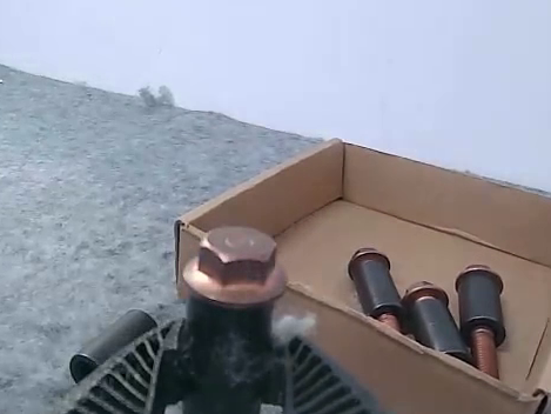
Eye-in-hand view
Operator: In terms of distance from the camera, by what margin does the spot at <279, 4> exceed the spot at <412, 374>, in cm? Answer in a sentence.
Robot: It's 25.3 cm farther away.
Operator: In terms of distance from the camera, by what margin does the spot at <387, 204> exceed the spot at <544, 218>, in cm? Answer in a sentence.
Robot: It's 4.7 cm farther away.
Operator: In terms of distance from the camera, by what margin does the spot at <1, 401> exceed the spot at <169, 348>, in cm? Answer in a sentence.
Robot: It's 8.0 cm farther away.
